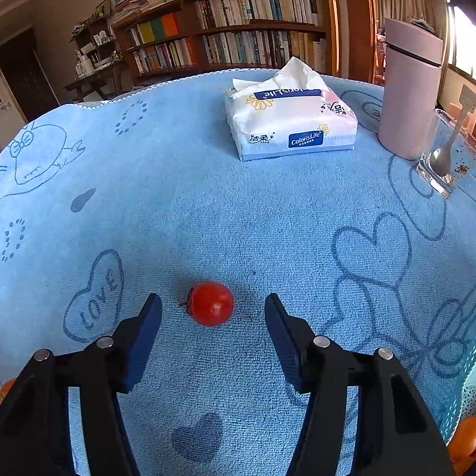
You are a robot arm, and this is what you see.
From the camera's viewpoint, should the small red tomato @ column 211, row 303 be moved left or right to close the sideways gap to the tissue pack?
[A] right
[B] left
[A] right
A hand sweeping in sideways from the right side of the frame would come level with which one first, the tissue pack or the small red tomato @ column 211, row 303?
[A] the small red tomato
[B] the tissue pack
[B] the tissue pack
